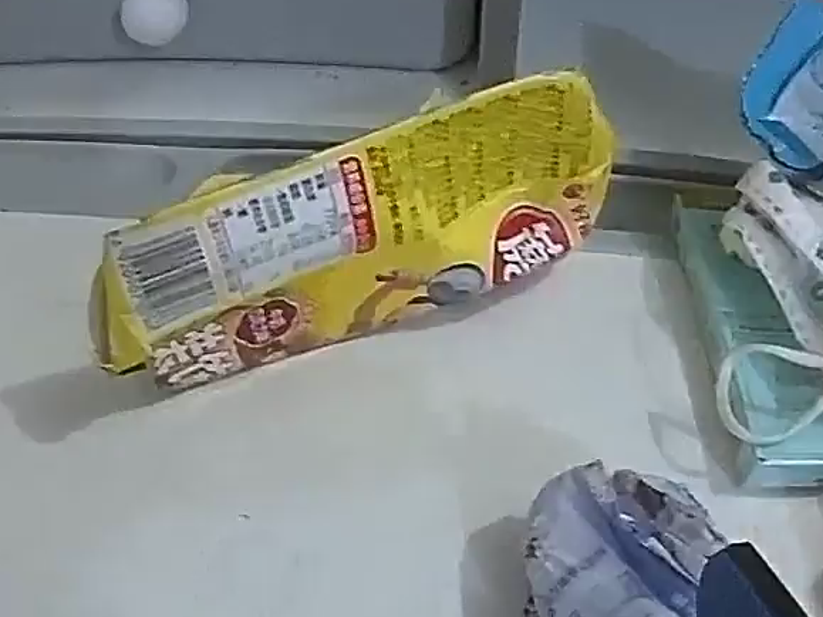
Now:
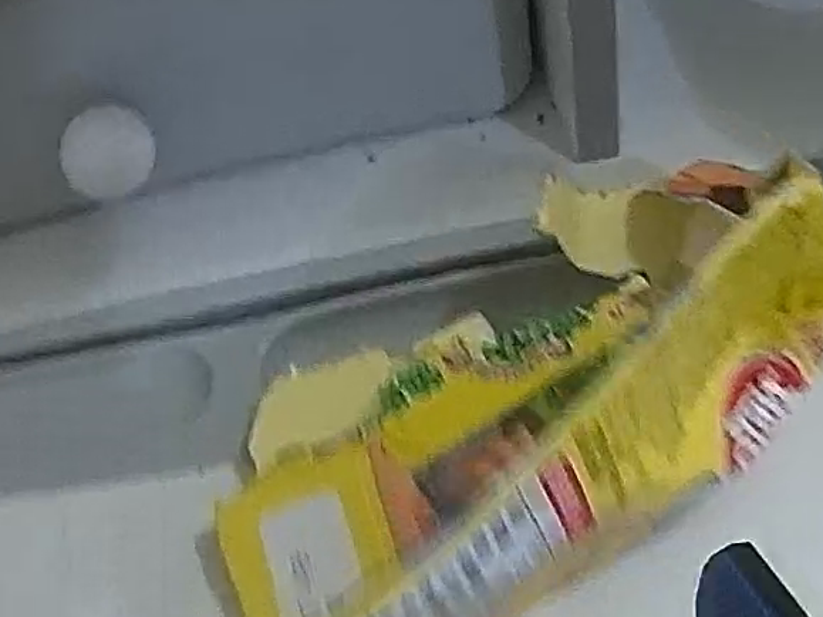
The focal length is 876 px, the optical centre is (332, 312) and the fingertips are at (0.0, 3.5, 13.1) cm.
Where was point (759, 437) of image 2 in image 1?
[524, 265]
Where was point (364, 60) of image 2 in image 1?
[346, 1]
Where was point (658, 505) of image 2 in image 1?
[432, 265]
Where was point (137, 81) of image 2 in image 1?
out of view
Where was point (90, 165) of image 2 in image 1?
[140, 14]
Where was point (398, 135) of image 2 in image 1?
[359, 67]
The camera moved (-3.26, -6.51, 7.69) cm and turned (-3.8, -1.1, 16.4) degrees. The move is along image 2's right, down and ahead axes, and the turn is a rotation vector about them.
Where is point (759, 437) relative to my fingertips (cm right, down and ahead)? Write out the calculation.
Match in image 1: (524, 265)
Lens distortion: noticeable, but triangulation still works here
Corrected for the turn = (524, 265) rotated by (3.8, 1.1, -16.4) degrees = (513, 151)
Parallax in y = 151 - 437 = -286 px
Pixels from centre = 151 - 312 = -161 px
Depth = (focal length * move down - pixels from centre * move ahead) / parallax = (876 * (-6.51) - (-161) * 7.69) / (-286) = (-5702.76 - (-1238.09)) / (-286) = -4464.67 / (-286) = 15.6 cm
Right of the camera ~ 8.4 cm
Down from the camera ~ 2.5 cm
Offset = (right, down, depth) - fingertips = (8.4, 2.5, 15.6) - (0.0, 3.5, 13.1) = (8.4, -1.0, 2.5) cm
Would closing now pinch that exact spot? no
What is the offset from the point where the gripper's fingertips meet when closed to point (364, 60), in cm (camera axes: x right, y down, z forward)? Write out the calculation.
Match in image 1: (346, 1)
Lens distortion: too large to triangulate
Estimated depth ~ 21.7 cm
Right of the camera ~ 0.8 cm
Down from the camera ~ -6.4 cm
Offset = (right, down, depth) - fingertips = (0.8, -6.4, 21.7) - (0.0, 3.5, 13.1) = (0.8, -9.9, 8.6) cm
Would closing now pinch that exact spot? no
